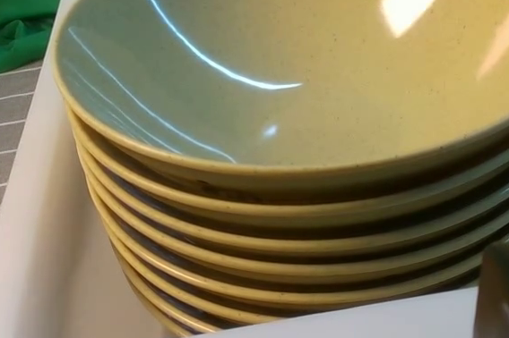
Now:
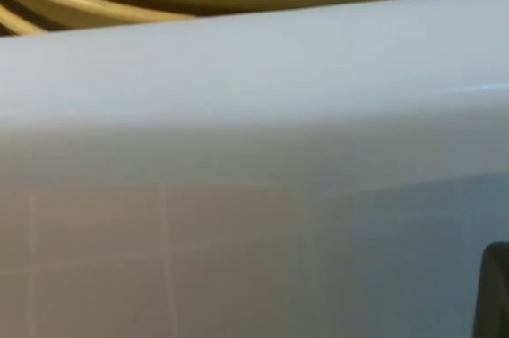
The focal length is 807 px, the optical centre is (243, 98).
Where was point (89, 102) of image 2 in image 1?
out of view
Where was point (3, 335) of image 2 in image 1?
out of view
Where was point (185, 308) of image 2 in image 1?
out of view
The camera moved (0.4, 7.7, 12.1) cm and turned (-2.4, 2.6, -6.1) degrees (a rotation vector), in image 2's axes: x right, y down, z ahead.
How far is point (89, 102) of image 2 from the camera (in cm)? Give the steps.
Match in image 1: out of view, so can't triangulate
Estimated depth ≈ 13.3 cm
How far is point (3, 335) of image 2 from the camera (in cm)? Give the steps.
Match in image 1: out of view, so can't triangulate
Estimated depth ≈ 22.6 cm
